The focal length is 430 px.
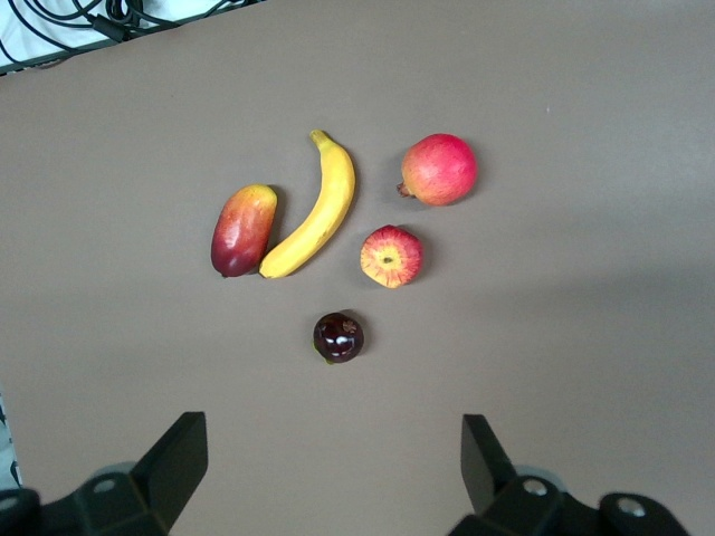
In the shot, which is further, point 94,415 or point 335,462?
point 94,415

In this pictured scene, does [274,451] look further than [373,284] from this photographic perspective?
Yes

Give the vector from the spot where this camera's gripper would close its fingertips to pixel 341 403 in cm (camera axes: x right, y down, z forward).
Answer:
(-1.6, 10.9, 40.3)

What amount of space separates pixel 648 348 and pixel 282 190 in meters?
0.470

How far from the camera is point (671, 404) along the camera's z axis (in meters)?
0.486

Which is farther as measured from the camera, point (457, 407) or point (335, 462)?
point (335, 462)

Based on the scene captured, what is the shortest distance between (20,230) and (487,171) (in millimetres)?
667

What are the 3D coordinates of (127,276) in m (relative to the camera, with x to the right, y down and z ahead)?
(-0.330, 0.005, 0.609)

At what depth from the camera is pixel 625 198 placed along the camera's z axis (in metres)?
0.471

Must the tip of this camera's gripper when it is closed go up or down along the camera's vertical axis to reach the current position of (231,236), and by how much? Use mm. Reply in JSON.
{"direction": "up", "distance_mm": 106}

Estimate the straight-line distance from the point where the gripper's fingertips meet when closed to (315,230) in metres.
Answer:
0.361

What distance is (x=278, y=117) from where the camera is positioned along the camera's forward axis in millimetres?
539

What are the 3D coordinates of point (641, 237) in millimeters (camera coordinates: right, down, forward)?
(309, -39, 472)

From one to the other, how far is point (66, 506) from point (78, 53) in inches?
26.61

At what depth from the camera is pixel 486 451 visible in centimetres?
12.3

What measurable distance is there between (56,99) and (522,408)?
74.5 centimetres

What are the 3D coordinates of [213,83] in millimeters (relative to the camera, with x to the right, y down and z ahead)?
(-188, -243, 550)

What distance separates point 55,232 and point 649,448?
831 mm

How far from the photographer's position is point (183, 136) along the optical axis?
0.567 m

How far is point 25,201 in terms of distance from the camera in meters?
0.629

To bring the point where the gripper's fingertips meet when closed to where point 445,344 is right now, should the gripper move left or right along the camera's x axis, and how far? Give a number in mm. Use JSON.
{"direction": "right", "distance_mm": 113}

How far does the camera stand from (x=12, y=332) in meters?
0.662

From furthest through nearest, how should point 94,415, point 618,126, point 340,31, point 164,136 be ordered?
point 94,415, point 164,136, point 340,31, point 618,126

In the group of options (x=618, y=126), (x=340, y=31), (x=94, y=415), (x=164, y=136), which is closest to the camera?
(x=618, y=126)

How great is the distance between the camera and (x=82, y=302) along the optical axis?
629mm

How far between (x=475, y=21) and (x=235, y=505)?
70.4 cm

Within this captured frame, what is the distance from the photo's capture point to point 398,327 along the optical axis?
1.769 ft
